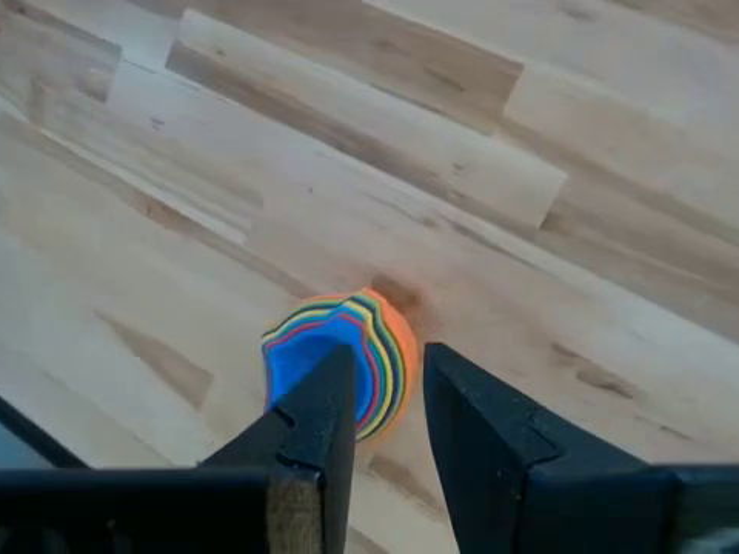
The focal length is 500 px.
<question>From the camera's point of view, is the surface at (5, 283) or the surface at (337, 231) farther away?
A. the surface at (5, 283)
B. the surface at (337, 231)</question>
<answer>A</answer>
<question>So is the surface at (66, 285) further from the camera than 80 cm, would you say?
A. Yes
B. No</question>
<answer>B</answer>
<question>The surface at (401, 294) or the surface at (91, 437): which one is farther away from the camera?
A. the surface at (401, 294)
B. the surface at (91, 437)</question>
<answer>B</answer>
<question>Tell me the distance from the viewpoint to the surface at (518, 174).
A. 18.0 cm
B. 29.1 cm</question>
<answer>B</answer>
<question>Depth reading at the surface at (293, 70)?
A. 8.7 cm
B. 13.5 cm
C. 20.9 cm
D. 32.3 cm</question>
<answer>D</answer>
